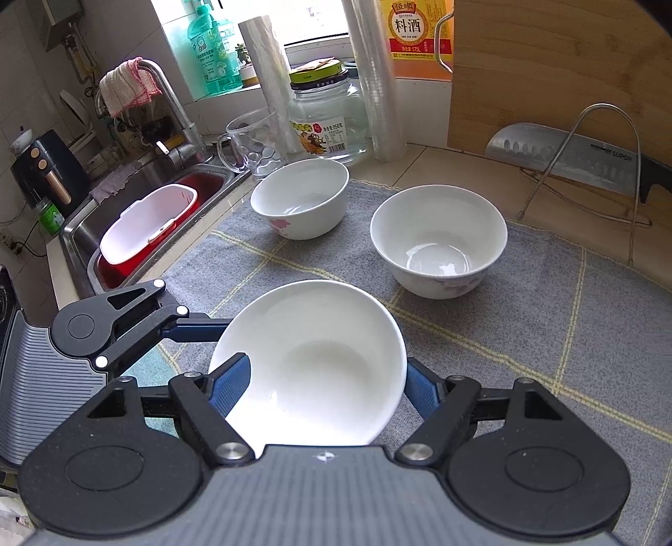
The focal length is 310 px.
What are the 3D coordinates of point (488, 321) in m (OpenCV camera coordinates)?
(0.130, 0.028, 0.224)

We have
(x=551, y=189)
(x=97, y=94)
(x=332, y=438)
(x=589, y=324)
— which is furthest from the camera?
(x=97, y=94)

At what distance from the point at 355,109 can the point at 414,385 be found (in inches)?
14.97

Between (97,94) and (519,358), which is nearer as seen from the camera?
(519,358)

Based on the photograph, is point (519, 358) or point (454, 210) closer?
point (519, 358)

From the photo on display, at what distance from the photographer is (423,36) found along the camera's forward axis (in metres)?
0.289

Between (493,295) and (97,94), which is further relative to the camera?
(97,94)

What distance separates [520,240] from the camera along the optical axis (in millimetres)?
265

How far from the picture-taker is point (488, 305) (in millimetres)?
232

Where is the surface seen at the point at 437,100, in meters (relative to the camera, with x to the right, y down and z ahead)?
(0.152, -0.255, 0.351)

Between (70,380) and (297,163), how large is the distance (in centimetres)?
32.4

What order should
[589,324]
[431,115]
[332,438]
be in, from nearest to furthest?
[332,438] → [589,324] → [431,115]

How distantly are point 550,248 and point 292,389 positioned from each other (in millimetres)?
271

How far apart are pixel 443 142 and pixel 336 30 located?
1.129 ft

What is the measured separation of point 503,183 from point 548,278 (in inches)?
6.11

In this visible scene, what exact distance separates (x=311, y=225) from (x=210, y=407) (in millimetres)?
252

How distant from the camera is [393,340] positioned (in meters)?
0.136

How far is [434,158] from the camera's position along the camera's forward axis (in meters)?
0.396

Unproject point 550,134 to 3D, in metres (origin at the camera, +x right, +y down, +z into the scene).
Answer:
(0.215, -0.145, 0.213)

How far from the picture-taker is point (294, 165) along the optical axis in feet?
1.160

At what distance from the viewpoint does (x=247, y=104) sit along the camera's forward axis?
574 mm

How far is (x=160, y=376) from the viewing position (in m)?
0.257

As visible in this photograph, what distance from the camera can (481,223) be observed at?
24.1 centimetres
